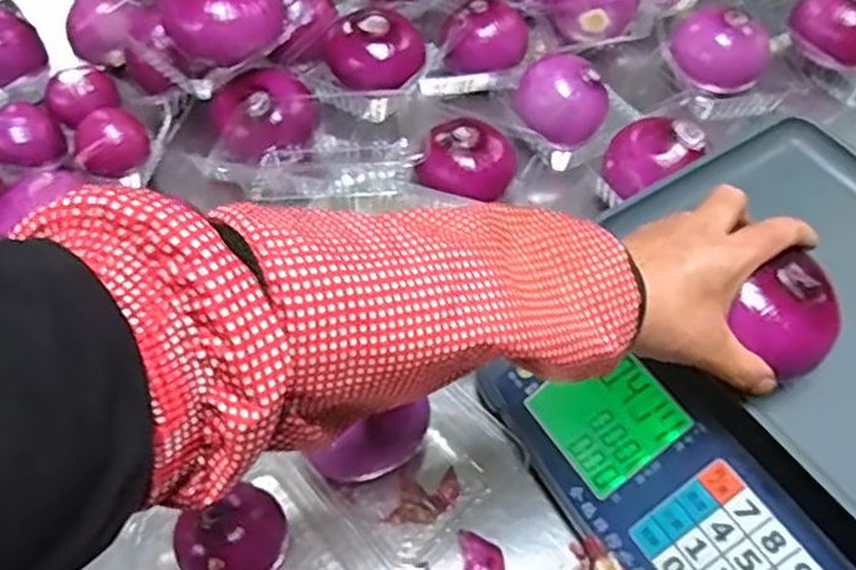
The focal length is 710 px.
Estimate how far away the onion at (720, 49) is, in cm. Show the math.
Edge pixels: (668, 49), (772, 49)
Real span ≈ 11.3 cm
Span in pixels = 772 - 668 = 104 px
Distance = focal length * real span / span in pixels = 710 * 11.3 / 104 = 77.1 cm
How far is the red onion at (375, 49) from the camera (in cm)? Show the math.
Edge pixels: (323, 51), (426, 51)
Real span ≈ 10.2 cm
Span in pixels = 426 - 323 = 103 px
Distance = focal length * real span / span in pixels = 710 * 10.2 / 103 = 70.3 cm
